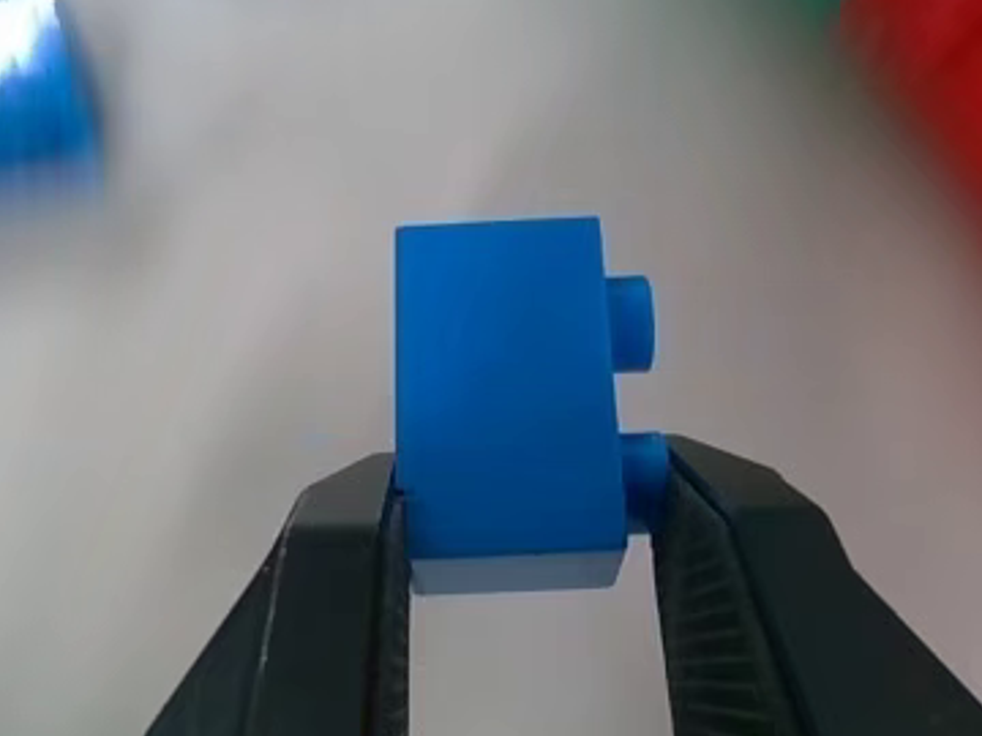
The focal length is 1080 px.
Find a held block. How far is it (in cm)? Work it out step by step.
Position in the image: (506, 391)
Edge pixels: (521, 221), (535, 589)
Span in the image = √((535 − 521)² + (589 − 221)²) = 368 px
Physical span ≈ 3.3 cm
Distance from the camera = focal length × physical span / span in the image = 1080 × 3.3 / 368 = 9.7 cm
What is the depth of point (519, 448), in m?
0.091
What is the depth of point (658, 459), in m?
0.092
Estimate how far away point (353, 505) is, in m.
0.082
